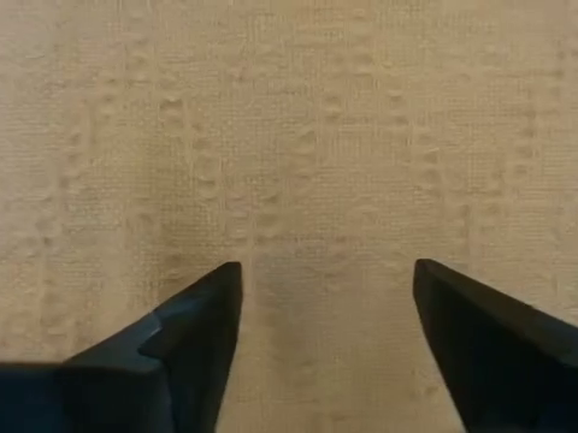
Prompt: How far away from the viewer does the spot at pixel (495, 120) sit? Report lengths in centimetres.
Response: 11.8

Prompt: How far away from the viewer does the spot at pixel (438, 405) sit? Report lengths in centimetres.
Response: 12.2

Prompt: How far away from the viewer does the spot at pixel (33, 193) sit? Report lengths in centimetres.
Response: 11.7

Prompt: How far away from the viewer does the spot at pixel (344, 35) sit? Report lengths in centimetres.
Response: 11.6

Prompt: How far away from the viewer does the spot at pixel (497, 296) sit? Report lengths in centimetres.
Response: 8.1

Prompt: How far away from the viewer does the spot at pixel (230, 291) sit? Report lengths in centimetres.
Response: 8.9

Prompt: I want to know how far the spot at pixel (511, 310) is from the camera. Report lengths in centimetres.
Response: 7.3

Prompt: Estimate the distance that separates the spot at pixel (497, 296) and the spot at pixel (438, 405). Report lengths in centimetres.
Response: 6.0

